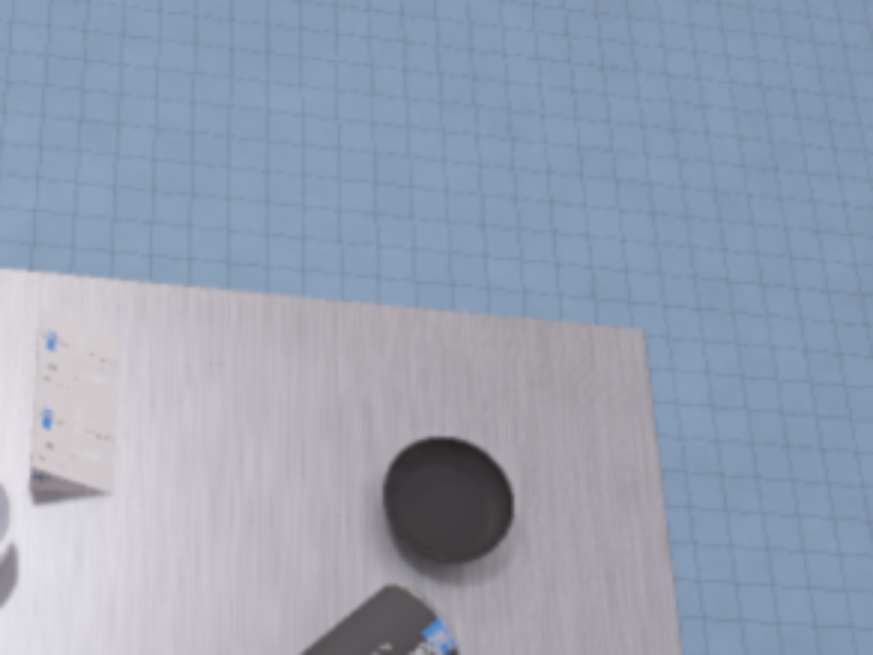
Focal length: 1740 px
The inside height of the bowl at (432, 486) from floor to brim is 1.7cm.
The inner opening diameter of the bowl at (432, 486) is 8.1cm.
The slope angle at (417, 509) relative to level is 0°.
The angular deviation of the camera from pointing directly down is 34°.
